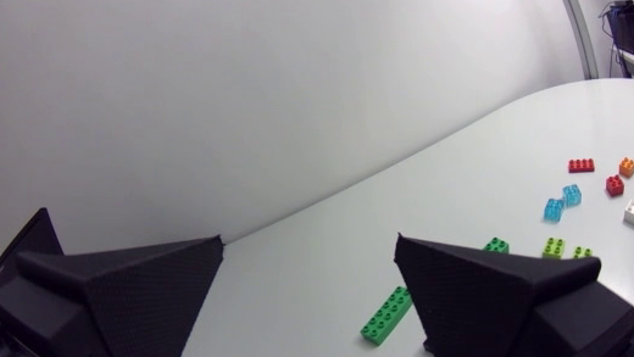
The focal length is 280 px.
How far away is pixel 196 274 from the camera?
0.09m

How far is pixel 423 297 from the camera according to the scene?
9.2 centimetres

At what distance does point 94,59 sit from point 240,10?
0.55 meters

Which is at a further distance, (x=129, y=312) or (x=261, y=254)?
(x=261, y=254)

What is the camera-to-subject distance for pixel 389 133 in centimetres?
84.6

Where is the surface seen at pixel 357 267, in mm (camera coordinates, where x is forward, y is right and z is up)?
(512, 79, -171)

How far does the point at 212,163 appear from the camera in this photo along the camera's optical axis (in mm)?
821

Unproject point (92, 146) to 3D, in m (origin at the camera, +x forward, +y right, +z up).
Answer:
(0.746, -0.803, 0.108)

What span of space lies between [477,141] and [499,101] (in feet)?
1.02

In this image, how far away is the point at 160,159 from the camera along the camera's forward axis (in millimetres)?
795

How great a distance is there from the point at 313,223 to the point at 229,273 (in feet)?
0.91

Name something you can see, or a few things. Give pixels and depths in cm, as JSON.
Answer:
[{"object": "long green brick", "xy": [384, 314], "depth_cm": 35.2}]

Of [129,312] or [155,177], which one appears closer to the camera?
[129,312]

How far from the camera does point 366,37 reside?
74.4 centimetres

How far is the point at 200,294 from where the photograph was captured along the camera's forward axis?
91 millimetres

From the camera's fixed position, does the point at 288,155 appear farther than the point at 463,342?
Yes

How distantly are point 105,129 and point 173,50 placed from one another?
37.0 cm

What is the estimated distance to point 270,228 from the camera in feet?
2.85
